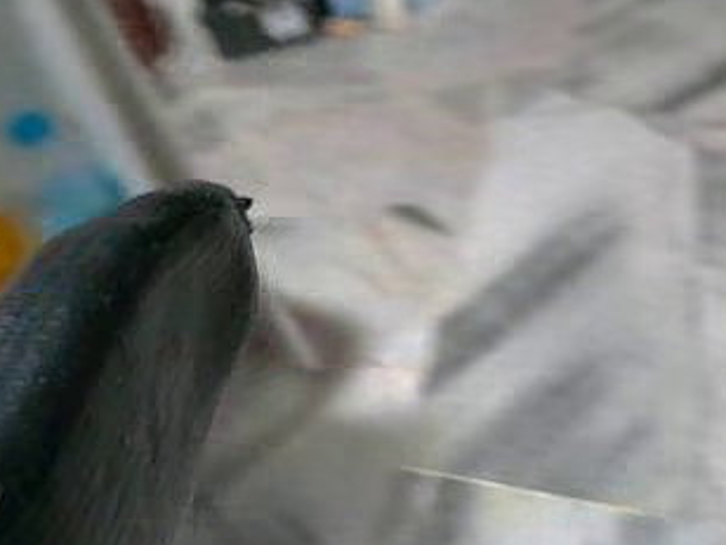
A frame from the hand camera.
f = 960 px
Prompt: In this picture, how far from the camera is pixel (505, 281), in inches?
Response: 48.4 inches or so.

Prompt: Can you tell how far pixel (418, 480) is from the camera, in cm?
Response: Somewhere near 104.4 centimetres.

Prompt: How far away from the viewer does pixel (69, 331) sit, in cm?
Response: 7.0 centimetres.

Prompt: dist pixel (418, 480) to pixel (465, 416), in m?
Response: ~0.091 metres

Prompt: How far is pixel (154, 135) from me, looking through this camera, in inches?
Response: It's about 31.7 inches away.

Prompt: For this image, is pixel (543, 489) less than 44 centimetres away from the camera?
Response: nope

